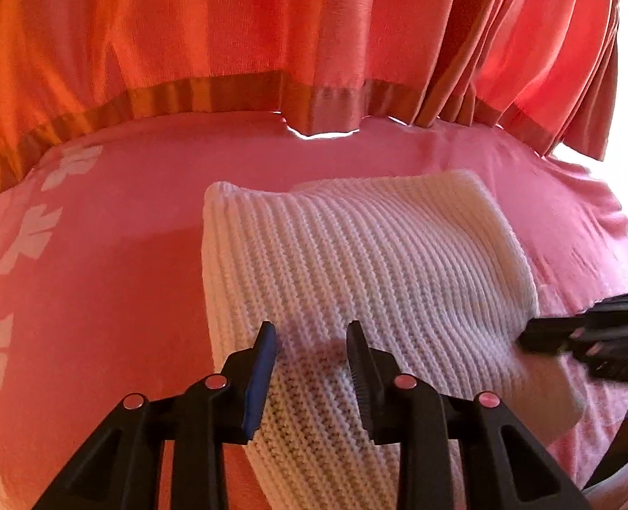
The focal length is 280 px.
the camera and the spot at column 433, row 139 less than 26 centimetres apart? No.
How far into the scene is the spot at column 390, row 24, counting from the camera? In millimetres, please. 303 millimetres.
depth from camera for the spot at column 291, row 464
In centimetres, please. 9.8 centimetres.
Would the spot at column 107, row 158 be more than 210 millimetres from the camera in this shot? Yes.
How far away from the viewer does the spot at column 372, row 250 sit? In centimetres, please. 17.8 centimetres.
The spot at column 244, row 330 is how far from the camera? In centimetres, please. 13.3 centimetres.
